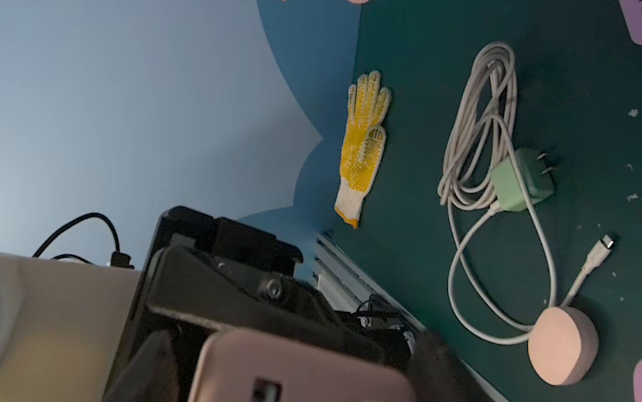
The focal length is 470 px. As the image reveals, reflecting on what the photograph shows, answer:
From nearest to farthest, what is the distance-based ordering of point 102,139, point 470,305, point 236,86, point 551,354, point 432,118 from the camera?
1. point 551,354
2. point 470,305
3. point 432,118
4. point 102,139
5. point 236,86

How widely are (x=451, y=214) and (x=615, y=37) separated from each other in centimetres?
24.4

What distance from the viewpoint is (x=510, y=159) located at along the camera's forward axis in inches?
17.46

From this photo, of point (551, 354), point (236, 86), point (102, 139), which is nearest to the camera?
point (551, 354)

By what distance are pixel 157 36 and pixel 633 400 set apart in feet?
2.340

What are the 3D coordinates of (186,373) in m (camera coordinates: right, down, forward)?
(-0.046, 0.051, 0.168)

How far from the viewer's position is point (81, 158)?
734mm

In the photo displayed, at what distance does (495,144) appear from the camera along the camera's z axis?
498mm

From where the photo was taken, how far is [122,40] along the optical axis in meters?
0.712

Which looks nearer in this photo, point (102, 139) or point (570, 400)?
point (570, 400)

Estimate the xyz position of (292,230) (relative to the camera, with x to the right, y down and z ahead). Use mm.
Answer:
(-56, 42, 906)

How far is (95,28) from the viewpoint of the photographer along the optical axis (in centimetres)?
69.3

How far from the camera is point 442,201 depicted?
542mm

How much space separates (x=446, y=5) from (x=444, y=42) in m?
0.045

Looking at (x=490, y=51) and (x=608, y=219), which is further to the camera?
(x=490, y=51)

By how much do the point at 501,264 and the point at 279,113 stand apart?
0.471m

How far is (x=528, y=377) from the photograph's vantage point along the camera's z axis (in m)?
0.475

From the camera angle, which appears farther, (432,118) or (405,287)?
(405,287)

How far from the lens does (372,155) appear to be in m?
0.723

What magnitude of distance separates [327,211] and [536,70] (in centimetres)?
52.3

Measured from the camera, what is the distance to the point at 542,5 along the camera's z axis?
1.464 ft

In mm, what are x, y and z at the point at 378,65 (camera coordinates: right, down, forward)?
(89, -202, 725)
